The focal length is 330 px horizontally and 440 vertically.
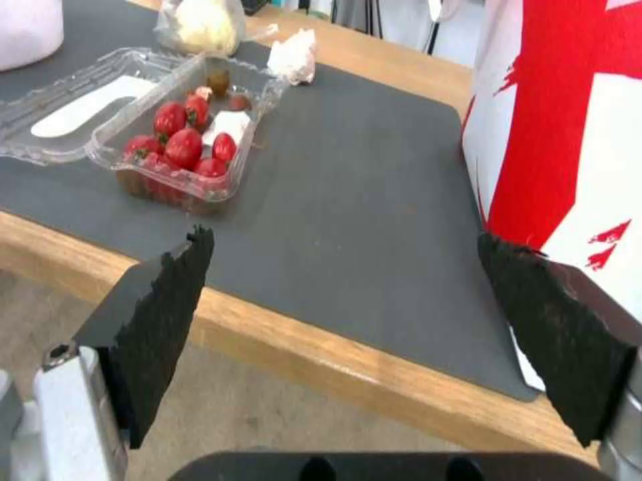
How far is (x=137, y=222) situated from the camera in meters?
0.231

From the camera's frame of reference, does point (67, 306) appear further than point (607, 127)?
Yes

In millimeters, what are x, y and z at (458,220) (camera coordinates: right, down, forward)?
(133, -15, 315)

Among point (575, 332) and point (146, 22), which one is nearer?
point (575, 332)

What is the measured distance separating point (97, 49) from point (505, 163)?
45.3 centimetres

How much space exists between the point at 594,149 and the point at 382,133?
0.257m

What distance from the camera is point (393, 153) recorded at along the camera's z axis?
37.4 centimetres

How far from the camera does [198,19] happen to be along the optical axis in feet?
1.353

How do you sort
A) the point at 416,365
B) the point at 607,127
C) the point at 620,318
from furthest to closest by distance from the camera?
the point at 416,365 → the point at 607,127 → the point at 620,318

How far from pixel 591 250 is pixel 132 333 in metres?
0.209

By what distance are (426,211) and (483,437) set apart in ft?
0.540

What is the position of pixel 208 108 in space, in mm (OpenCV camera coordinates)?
(-111, -97, 317)

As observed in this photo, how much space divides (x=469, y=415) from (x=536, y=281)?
4.50 inches

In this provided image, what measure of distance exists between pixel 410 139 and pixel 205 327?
12.29 inches

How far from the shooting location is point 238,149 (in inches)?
10.03

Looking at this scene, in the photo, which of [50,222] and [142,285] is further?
[50,222]

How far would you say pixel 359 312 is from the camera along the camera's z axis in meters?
0.220

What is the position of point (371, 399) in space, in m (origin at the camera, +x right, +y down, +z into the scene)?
(0.030, 0.071, 0.194)

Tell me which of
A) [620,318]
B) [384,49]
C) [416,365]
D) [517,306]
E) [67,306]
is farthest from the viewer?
[67,306]

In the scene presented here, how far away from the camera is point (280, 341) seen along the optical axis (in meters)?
0.193

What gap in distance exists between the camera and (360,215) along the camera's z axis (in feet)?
0.948

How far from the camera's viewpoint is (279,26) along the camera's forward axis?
636mm

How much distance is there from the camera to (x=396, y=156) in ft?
1.224
